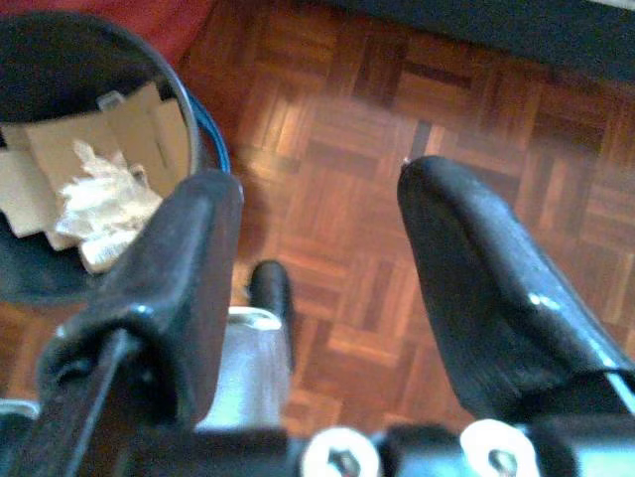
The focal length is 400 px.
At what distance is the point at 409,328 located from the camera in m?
0.669

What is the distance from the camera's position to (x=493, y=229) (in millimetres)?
63

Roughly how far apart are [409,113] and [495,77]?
16.3 cm

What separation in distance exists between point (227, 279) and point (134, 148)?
19.90 inches

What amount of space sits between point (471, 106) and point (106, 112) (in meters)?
0.572

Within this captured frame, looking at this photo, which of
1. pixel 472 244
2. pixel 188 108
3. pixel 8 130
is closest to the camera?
pixel 472 244

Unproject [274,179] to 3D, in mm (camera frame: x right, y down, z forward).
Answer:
(-71, -93, 677)

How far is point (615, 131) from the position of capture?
675 mm

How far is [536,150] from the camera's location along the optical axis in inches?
26.74

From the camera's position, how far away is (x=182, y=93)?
38.4cm

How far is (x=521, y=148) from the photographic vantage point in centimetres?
67.9

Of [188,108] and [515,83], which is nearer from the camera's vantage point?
[188,108]

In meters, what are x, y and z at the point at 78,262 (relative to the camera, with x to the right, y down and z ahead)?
(-0.287, 0.035, 0.478)

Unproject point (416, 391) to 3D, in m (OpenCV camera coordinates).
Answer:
(0.171, 0.266, 0.667)

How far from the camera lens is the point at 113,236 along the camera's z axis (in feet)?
1.619

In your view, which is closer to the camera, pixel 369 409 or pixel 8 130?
pixel 8 130

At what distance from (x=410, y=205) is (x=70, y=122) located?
1.826 feet

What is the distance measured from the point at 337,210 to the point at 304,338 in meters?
0.226

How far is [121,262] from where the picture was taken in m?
0.062

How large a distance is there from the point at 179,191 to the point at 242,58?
2.224 feet

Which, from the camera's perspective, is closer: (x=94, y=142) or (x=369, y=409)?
(x=94, y=142)

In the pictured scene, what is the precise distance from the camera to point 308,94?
67.7 cm

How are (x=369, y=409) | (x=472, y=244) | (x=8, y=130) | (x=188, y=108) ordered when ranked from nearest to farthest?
(x=472, y=244), (x=188, y=108), (x=8, y=130), (x=369, y=409)
